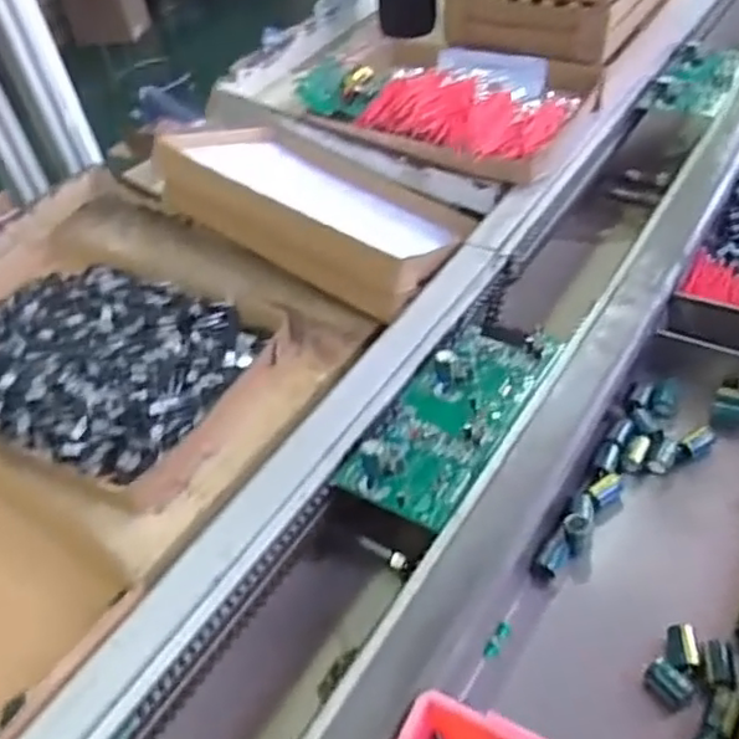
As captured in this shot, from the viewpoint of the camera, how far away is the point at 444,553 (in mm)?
506

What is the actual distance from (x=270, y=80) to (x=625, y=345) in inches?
27.04

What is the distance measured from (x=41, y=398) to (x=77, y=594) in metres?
0.188

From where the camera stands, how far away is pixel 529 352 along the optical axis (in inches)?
26.13

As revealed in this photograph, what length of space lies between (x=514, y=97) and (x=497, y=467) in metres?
0.543

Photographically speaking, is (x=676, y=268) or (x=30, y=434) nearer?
(x=30, y=434)

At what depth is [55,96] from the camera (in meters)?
1.108

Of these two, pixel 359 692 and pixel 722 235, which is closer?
pixel 359 692

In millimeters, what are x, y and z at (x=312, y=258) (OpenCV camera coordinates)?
(-58, -112, 758)

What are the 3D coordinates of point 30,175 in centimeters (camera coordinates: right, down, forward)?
(-51.3, -29.3, 111.9)

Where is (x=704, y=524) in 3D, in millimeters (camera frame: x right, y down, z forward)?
(253, 117, 582)

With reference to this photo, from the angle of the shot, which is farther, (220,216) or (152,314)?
(220,216)

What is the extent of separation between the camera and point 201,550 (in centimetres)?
54.4

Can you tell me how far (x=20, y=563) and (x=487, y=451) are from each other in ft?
1.174

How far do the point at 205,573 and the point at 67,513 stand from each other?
0.432ft

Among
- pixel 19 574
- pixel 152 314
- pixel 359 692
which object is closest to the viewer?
pixel 359 692

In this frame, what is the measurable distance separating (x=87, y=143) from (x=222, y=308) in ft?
1.971

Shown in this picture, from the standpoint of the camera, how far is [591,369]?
0.622m

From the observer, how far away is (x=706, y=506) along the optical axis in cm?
58.4

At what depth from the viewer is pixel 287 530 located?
0.558 m

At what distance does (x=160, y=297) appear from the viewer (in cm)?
73.4

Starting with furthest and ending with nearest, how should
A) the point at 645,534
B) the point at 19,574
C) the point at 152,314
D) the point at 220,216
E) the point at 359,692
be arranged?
the point at 220,216 → the point at 152,314 → the point at 645,534 → the point at 19,574 → the point at 359,692

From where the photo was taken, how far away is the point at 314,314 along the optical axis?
761 mm
